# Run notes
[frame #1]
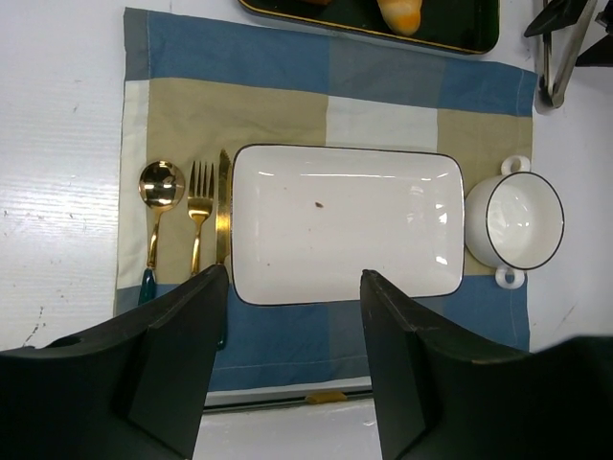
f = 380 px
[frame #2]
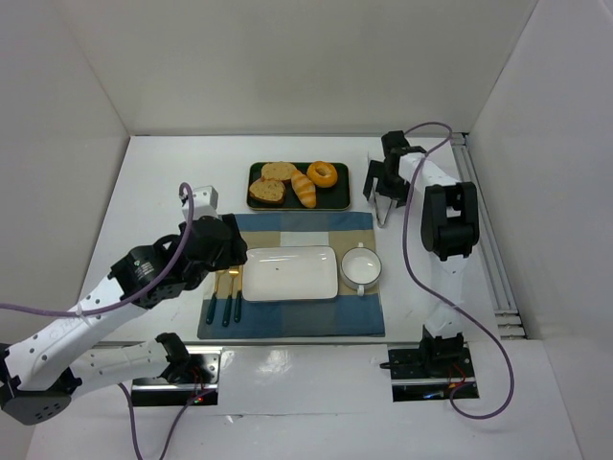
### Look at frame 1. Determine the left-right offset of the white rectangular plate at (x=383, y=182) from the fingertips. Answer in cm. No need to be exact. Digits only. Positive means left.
-9

